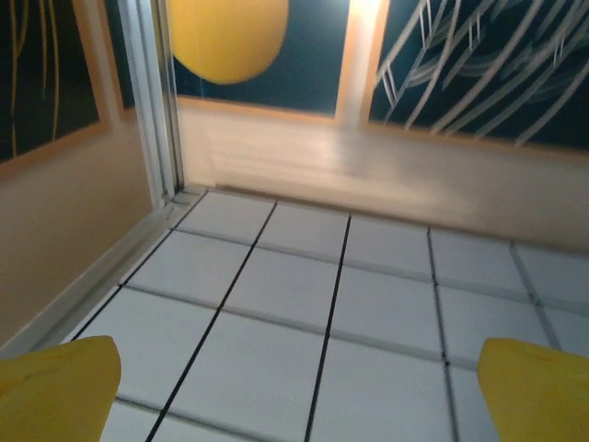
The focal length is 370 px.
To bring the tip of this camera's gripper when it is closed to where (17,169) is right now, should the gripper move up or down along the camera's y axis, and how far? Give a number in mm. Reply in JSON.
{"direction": "up", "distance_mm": 81}

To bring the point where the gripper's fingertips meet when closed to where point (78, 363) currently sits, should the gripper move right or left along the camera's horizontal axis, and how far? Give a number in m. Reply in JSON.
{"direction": "left", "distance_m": 0.048}

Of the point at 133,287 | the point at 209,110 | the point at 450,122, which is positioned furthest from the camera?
the point at 209,110

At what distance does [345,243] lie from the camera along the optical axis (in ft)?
1.405

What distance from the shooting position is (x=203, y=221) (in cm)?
44.7

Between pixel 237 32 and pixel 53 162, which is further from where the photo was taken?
pixel 237 32

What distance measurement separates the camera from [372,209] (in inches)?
19.77

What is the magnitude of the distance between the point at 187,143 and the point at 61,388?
48.3 centimetres

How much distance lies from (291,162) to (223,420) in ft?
1.097

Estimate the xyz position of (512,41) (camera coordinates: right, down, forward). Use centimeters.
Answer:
(22.9, -18.9, 37.6)

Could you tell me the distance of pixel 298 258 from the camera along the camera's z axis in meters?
0.401

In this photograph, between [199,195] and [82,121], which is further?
[199,195]

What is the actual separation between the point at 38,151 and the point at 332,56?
32.3cm

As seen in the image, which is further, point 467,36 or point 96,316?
point 467,36

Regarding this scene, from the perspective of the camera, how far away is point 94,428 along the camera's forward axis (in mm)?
84

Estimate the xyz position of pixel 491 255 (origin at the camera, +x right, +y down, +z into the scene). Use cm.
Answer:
(23.5, 3.8, 42.7)

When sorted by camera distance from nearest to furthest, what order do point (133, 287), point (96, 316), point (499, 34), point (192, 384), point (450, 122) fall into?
point (192, 384), point (96, 316), point (133, 287), point (499, 34), point (450, 122)

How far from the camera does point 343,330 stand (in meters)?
0.321

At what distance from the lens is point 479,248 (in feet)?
1.437

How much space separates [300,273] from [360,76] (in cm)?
23.9

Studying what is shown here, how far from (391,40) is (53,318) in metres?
0.434

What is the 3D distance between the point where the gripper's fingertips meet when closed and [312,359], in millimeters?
215

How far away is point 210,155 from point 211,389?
34.1 centimetres

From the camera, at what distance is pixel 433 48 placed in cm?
39.5

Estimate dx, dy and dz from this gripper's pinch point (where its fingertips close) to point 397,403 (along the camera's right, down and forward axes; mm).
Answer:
(76, 99, 173)

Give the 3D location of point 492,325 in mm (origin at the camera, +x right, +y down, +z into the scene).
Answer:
(186, 95, 336)

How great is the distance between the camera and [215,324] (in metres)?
0.317
